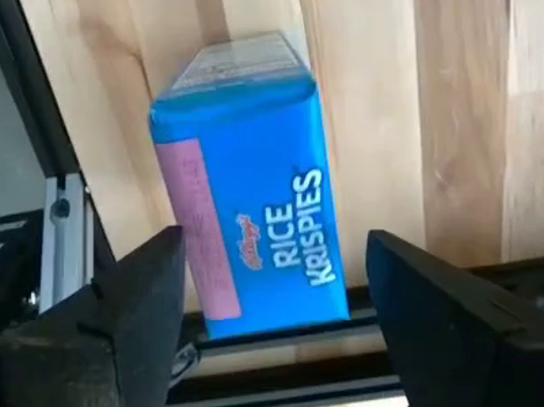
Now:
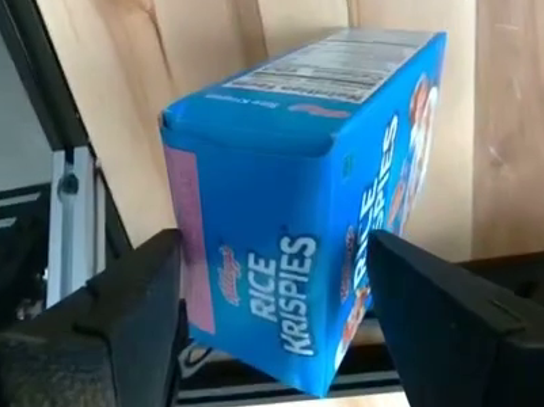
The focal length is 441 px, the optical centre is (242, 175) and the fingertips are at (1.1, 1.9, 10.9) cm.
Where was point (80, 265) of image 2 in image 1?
[72, 283]
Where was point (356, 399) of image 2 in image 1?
out of view
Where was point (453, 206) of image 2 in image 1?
[409, 227]
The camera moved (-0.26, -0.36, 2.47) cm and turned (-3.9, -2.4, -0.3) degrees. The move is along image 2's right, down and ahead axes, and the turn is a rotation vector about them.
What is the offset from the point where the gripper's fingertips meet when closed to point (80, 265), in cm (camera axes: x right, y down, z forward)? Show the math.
Same point in image 1: (72, 283)
Lens distortion: small
With the camera's turn undone = (72, 283) rotated by (3.9, 2.4, 0.3) degrees = (95, 249)
Disparity in y = 249 - 265 = -16 px
Pixels from centre = 249 - 175 = 74 px
Depth = (focal length * move down - pixels from centre * move ahead) / disparity = (441 * (-0.36) - 74 * 2.47) / (-16) = (-158.76 - 182.78) / (-16) = -341.54 / (-16) = 21.3 cm
Right of the camera = (x - centre x) * depth / focal length = (80 - 242) * 21.3 / 441 = -7.8 cm
Down from the camera = (y - centre y) * depth / focal length = (265 - 175) * 21.3 / 441 = 4.3 cm
From the fingertips = (right, down, depth) - fingertips = (-7.8, 4.3, 21.3) - (1.1, 1.9, 10.9) = (-8.9, 2.4, 10.4) cm
Between the fingers? no
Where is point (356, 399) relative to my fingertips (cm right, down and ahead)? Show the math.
Same point in image 1: out of view, so can't triangulate
Depth ~ 27.3 cm
Right of the camera = (x - centre x) * depth / focal length = (356 - 242) * 27.3 / 441 = 7.1 cm
Down from the camera = (y - centre y) * depth / focal length = (399 - 175) * 27.3 / 441 = 13.9 cm
From the fingertips = (right, down, depth) - fingertips = (7.1, 13.9, 27.3) - (1.1, 1.9, 10.9) = (6.0, 12.0, 16.4) cm
Between the fingers? no
